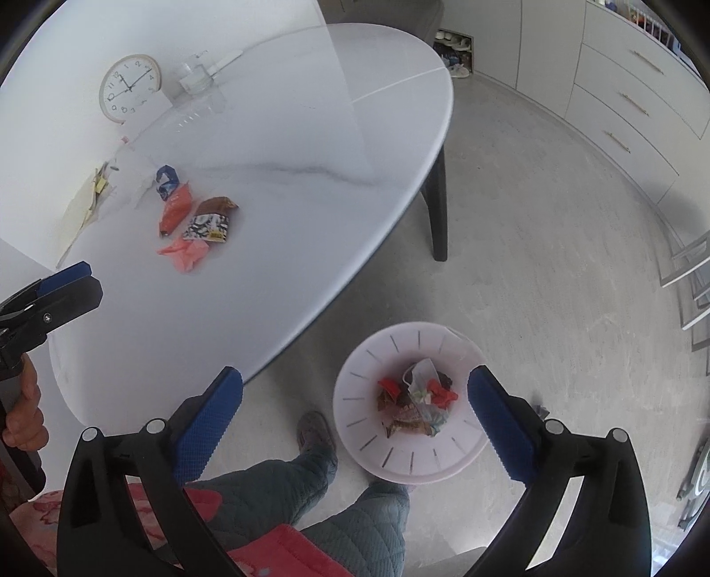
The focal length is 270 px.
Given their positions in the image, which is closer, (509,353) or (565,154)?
(509,353)

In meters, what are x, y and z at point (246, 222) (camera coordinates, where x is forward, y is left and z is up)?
(0.269, 0.114, 0.075)

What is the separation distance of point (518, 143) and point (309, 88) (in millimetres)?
1316

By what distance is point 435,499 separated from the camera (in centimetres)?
71.0

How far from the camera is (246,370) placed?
21.1 centimetres

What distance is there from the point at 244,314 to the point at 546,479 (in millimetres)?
238

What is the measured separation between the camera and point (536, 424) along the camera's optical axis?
0.064 meters

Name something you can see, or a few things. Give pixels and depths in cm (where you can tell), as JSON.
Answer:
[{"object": "trousers", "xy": [266, 488]}, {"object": "bin", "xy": [355, 391], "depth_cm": 47.1}, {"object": "floor", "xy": [555, 249], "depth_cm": 90.2}]

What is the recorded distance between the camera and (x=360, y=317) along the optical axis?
997 millimetres

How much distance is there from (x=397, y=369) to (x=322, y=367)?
0.449 meters

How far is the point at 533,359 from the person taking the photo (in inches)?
31.34

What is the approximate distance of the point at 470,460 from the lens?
0.320 m

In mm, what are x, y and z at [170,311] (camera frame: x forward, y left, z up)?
(255, 204, -21)

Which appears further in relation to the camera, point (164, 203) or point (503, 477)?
point (503, 477)

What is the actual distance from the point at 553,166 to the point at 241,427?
192.1 cm

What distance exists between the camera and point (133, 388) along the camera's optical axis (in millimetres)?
236

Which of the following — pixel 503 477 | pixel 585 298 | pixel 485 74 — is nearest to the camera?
pixel 503 477

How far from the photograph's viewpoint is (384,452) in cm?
43.1
